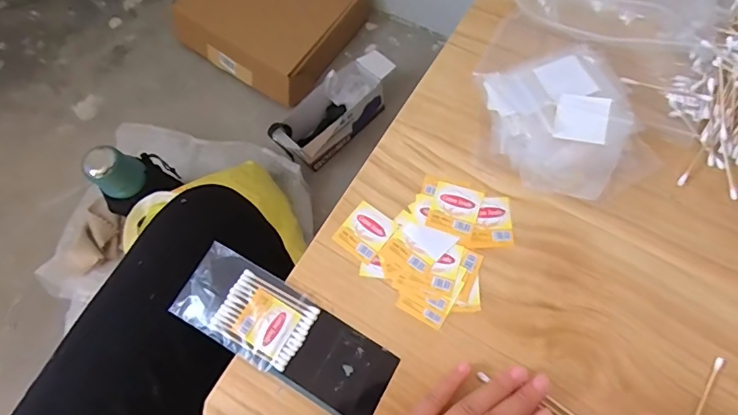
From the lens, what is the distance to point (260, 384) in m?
0.368

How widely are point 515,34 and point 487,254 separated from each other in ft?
0.727

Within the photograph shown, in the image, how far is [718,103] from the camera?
38.9 cm

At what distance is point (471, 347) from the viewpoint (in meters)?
0.361

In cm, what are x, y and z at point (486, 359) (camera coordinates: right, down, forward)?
(8.7, 11.3, 35.6)

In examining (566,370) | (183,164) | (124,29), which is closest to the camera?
(566,370)

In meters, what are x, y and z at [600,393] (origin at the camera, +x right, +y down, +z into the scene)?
(0.165, 0.132, 0.340)

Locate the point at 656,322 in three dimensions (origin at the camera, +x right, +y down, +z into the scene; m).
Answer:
(0.211, 0.085, 0.352)

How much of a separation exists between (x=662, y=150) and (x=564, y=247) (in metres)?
0.119

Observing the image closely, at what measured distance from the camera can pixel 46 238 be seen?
1.055 meters

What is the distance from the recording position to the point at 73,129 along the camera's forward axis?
1.175m

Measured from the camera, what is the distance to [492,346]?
0.359 m

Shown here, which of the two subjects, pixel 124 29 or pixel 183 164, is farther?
pixel 124 29

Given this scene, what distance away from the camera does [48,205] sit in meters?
1.066

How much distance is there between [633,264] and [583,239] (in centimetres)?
4.0

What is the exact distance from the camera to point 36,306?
3.430 ft

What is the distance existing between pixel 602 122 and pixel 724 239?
0.128m

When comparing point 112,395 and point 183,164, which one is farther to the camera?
point 183,164

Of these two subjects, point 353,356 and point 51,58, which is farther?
point 51,58

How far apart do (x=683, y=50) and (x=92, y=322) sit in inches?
21.91

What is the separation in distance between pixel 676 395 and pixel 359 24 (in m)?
1.004

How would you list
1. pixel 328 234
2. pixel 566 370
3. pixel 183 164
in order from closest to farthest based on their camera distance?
pixel 566 370
pixel 328 234
pixel 183 164

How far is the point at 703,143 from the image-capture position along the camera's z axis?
392 mm
